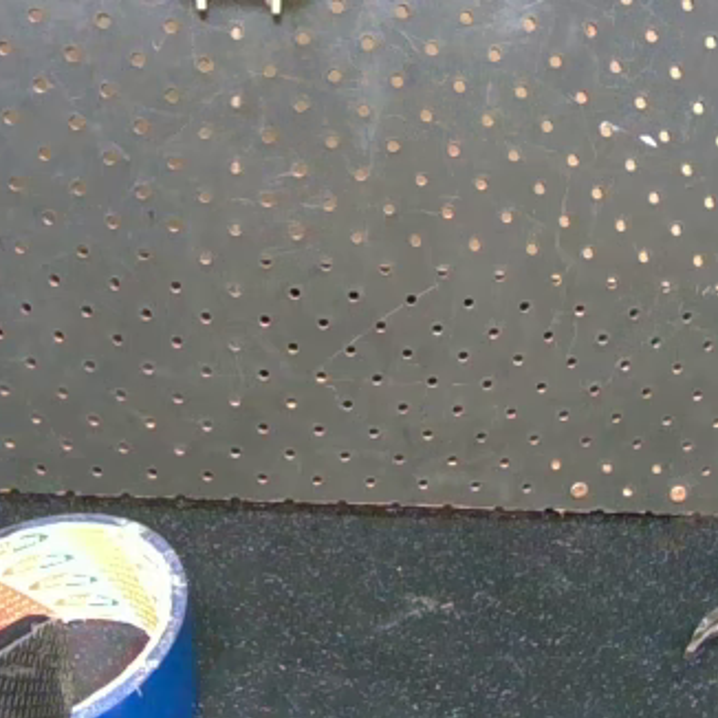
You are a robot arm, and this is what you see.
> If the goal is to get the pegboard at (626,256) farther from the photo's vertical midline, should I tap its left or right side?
left
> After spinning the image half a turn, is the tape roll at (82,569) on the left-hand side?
no
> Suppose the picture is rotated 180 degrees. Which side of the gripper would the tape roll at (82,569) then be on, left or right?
right
